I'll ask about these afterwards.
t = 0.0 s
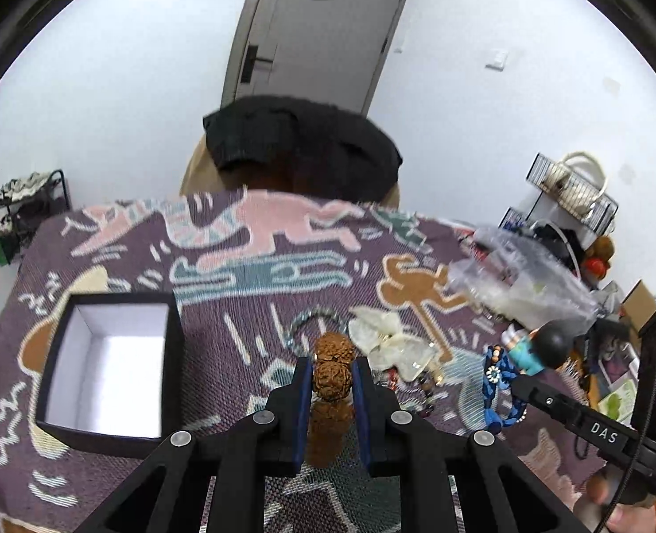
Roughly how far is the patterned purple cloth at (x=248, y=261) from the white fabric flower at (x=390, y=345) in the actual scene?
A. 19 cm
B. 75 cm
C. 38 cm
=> A
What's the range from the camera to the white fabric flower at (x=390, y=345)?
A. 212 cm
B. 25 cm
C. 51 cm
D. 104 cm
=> B
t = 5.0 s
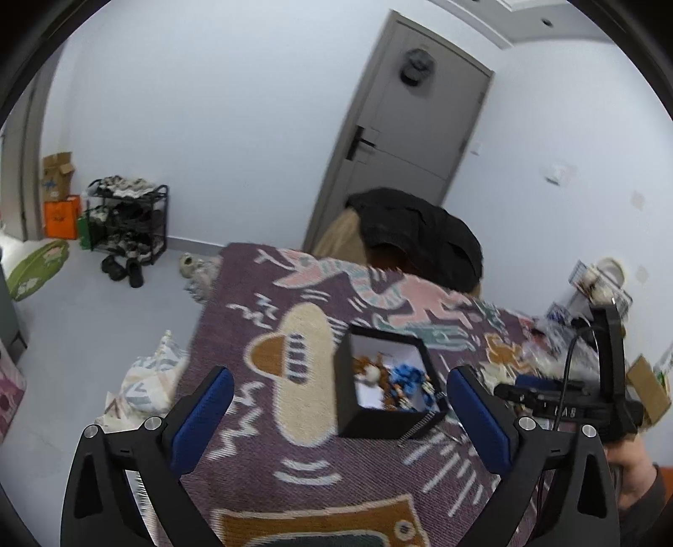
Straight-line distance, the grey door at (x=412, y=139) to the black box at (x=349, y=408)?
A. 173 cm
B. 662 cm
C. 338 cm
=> A
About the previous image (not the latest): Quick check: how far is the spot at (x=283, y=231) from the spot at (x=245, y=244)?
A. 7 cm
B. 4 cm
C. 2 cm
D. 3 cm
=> A
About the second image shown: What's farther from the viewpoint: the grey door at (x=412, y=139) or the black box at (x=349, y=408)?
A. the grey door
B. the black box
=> A
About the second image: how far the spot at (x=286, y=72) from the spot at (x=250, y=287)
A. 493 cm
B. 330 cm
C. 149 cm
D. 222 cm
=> C
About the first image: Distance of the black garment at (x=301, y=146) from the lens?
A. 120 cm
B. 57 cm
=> B
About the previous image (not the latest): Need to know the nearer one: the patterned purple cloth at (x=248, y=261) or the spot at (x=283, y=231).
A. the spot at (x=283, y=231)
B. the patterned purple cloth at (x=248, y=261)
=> B
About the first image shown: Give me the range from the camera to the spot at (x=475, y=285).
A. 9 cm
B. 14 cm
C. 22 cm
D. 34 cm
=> D
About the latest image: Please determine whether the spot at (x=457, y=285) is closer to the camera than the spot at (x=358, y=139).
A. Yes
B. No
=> A
